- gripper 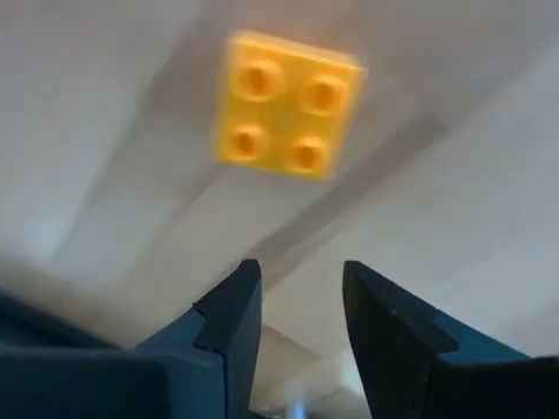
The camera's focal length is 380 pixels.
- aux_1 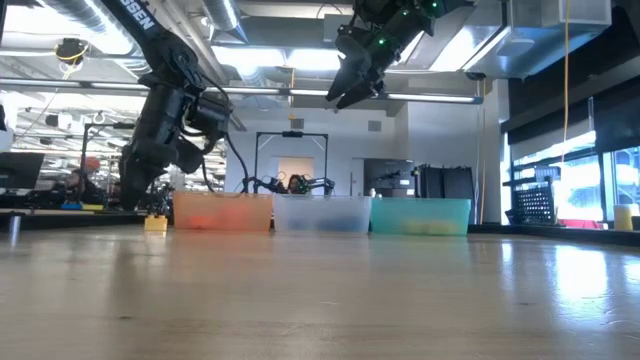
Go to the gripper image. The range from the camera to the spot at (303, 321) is 16.5 cm.
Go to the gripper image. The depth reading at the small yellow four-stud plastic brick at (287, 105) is 9.3 cm.
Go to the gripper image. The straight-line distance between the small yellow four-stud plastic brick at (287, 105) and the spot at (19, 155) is 9.5 cm.
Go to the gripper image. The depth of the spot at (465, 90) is 11.3 cm.
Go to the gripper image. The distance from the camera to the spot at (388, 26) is 10.4 cm.
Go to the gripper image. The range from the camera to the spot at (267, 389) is 19.1 cm.
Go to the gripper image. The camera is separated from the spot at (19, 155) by 12.3 cm.
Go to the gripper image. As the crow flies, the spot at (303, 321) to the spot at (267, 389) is 5.3 cm.
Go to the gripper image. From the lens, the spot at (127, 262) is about 14.8 cm away.
